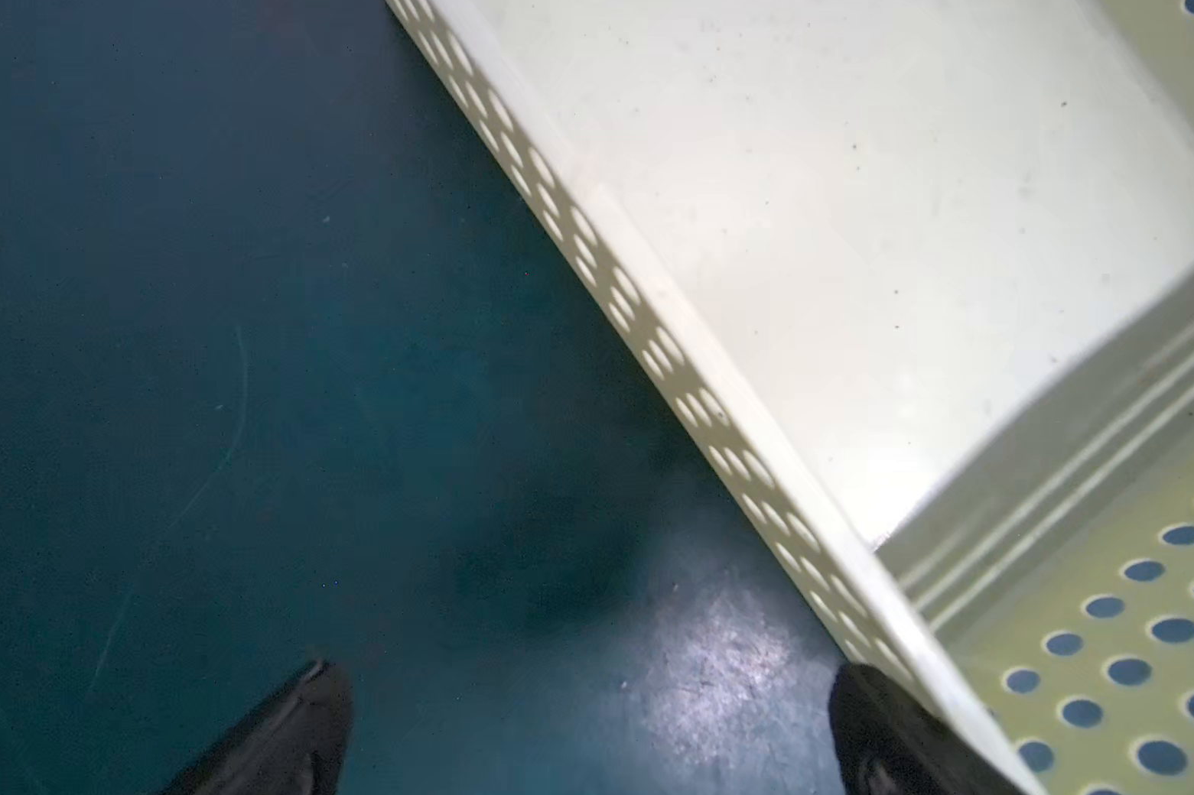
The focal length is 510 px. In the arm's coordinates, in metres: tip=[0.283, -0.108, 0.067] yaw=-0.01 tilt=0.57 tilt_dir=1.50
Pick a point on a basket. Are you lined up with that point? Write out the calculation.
Basket: pixel (932, 209)
Going straight down, the gripper lands at: (583, 605)
Error right in the image ≈ 0.108 m
Error up in the image ≈ 0.113 m
Image right, in the arm's axes = (cos(yaw), sin(yaw)) = (cos(-0.01), sin(-0.01)) = (1.000, -0.010)
Image up, in the arm's axes = (-sin(yaw), cos(yaw)) = (0.010, 1.000)
Move = error right × image right + error up × image up = 0.108 × (1.000, -0.010) + 0.113 × (0.010, 1.000) = (0.109, 0.112) m
New position = tip + move = (0.283, -0.108) + (0.109, 0.112) = (0.392, 0.004) m
Distance to move = √(0.109² + 0.112²) = 0.156 m
Lined up (within 0.02 m)? 0.156 ≥ 0.02, so no
